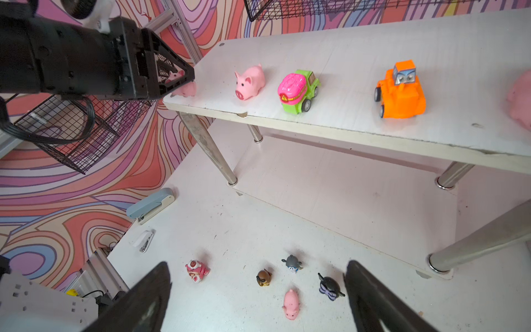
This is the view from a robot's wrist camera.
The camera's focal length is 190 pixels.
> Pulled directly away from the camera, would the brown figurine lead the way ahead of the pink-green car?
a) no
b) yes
b)
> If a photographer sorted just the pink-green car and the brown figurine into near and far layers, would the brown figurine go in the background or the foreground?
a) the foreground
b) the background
b)
